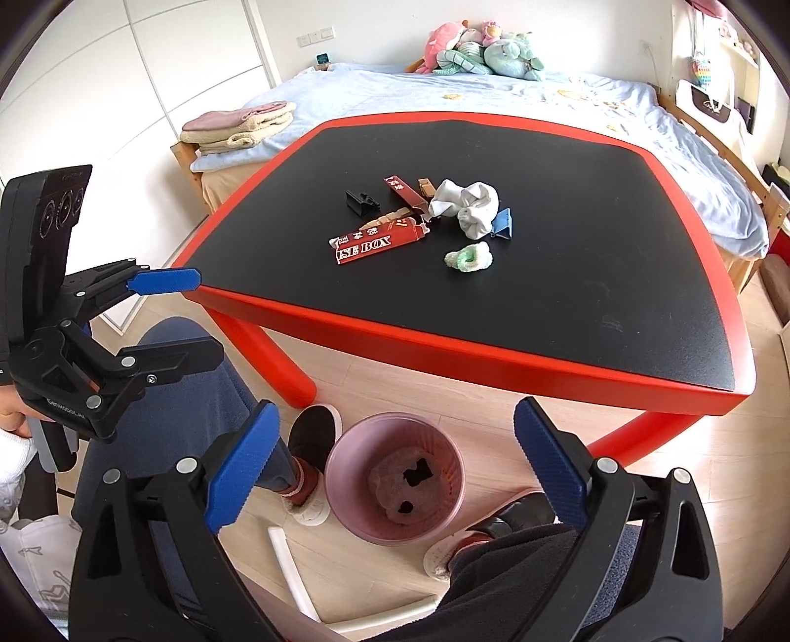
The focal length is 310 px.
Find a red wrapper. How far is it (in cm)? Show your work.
Position in the image: (358, 244)
Opposite edges: (335, 251), (423, 223)
Span in the image = sqrt((423 - 335)^2 + (251 - 223)^2) = 92 px
Real span: about 8.4 cm
Distance from the camera = focal length * real span / span in the image = 310 * 8.4 / 92 = 28.3 cm
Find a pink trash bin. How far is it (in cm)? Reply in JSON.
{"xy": [376, 435], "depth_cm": 49.4}
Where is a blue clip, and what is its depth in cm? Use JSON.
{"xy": [503, 223], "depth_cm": 25.6}
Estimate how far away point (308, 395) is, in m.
0.690
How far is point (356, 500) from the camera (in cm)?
47.0
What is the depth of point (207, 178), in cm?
86.8
